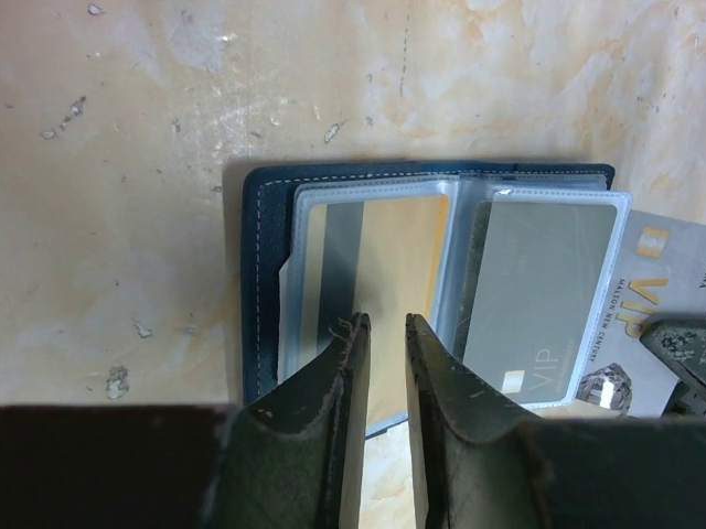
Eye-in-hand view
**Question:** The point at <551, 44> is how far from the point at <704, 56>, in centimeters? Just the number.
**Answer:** 13.2

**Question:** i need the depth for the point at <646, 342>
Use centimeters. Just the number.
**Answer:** 17.5

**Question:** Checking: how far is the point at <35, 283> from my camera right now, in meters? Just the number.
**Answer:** 0.107

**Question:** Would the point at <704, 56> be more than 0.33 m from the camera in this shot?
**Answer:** no

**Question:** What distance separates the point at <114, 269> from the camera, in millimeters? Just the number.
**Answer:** 114

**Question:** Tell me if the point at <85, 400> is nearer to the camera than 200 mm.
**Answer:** yes

